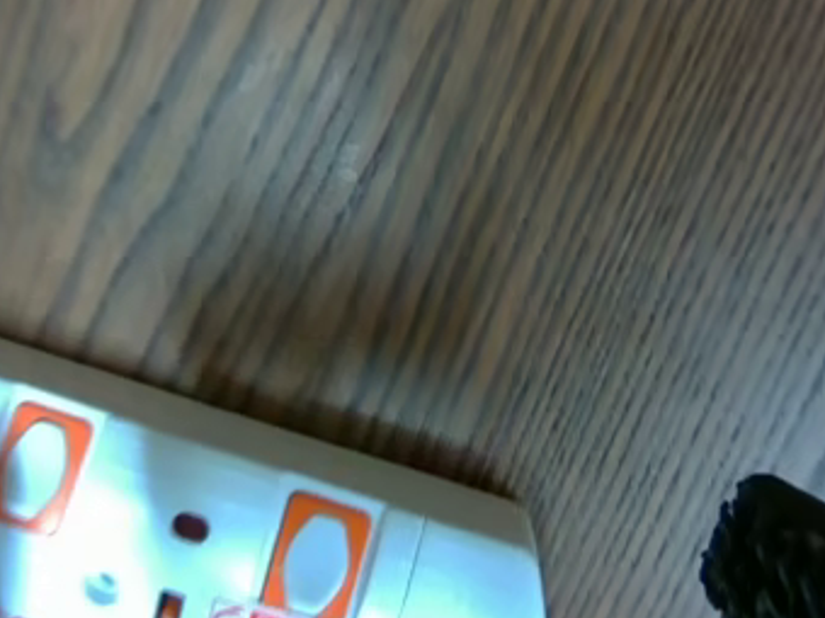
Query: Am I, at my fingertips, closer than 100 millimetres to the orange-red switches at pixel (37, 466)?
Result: yep
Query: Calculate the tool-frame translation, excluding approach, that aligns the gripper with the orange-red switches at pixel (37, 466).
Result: 58 millimetres to the left / 30 millimetres down
